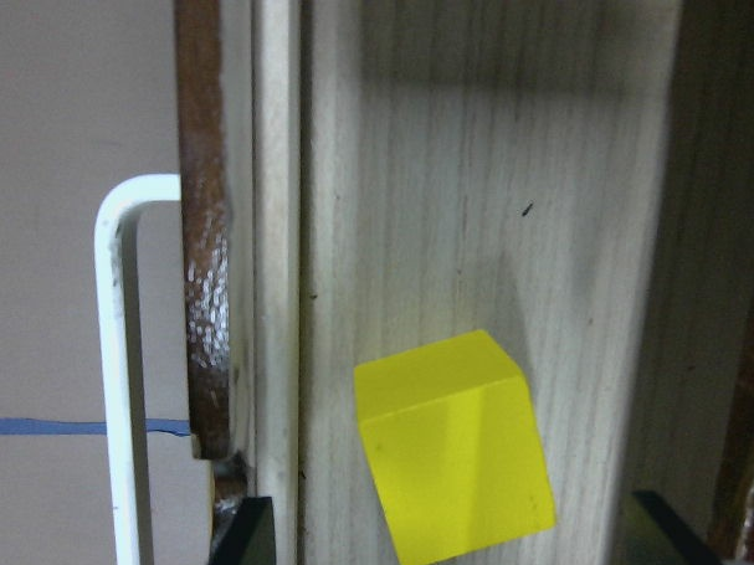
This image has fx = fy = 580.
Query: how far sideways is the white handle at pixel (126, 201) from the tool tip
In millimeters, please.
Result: left by 87 mm
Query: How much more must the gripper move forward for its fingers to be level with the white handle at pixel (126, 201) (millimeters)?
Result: 5 mm
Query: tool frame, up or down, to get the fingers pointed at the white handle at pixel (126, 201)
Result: up
